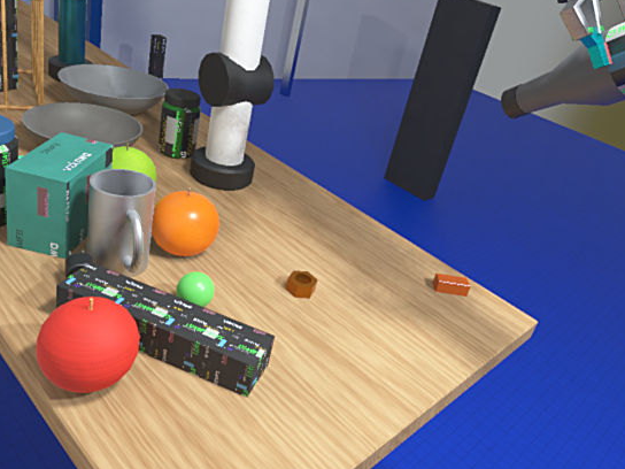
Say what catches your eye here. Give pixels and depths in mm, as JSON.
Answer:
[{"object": "mug", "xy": [121, 220], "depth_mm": 592}, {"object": "bowl", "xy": [82, 123], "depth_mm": 932}, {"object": "box", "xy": [179, 329], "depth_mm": 522}]

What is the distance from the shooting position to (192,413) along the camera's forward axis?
492 mm

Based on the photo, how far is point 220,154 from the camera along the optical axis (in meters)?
0.858

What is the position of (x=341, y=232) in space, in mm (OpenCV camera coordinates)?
(43, -3, 835)

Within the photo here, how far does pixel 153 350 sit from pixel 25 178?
231mm

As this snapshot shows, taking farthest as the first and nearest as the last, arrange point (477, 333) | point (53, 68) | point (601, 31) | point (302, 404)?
point (53, 68) → point (477, 333) → point (302, 404) → point (601, 31)

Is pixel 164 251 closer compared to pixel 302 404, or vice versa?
pixel 302 404

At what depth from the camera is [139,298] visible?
1.795ft

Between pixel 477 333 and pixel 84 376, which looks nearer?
pixel 84 376

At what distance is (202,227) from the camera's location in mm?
659

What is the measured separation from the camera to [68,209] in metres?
0.613

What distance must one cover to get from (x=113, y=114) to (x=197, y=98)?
0.508 ft

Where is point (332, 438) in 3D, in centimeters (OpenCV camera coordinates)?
(1.8, 17.9, 50.1)

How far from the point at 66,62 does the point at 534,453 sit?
1.399 metres

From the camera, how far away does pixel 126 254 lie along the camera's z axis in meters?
0.616

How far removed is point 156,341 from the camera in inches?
20.75

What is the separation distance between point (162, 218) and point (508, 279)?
1.791 metres

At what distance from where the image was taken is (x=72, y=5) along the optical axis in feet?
3.499
